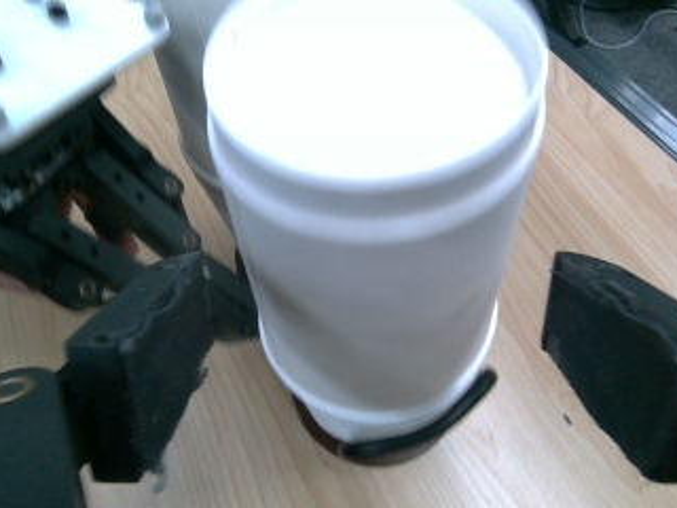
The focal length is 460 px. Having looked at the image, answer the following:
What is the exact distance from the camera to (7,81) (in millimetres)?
103

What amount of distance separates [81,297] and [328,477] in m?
0.186

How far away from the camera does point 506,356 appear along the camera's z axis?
0.302m

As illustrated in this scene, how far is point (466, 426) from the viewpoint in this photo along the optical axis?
0.285m

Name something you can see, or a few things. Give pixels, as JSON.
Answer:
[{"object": "cups", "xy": [373, 212]}]

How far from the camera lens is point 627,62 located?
4.308 ft

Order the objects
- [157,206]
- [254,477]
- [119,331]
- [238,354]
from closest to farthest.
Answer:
[119,331] < [157,206] < [254,477] < [238,354]

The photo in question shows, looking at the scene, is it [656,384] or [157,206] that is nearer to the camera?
[656,384]

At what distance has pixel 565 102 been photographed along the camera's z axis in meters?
0.395

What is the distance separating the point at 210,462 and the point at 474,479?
16.1cm

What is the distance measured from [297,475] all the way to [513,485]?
128 mm

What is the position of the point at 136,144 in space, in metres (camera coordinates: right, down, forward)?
(-0.079, -0.043, 0.180)

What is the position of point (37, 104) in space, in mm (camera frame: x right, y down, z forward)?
(-69, -34, 105)

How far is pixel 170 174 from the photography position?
19.0cm

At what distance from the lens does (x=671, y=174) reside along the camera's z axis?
1.168 ft

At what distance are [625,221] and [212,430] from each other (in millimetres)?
328

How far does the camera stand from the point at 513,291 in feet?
1.056

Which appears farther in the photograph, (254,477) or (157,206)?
(254,477)
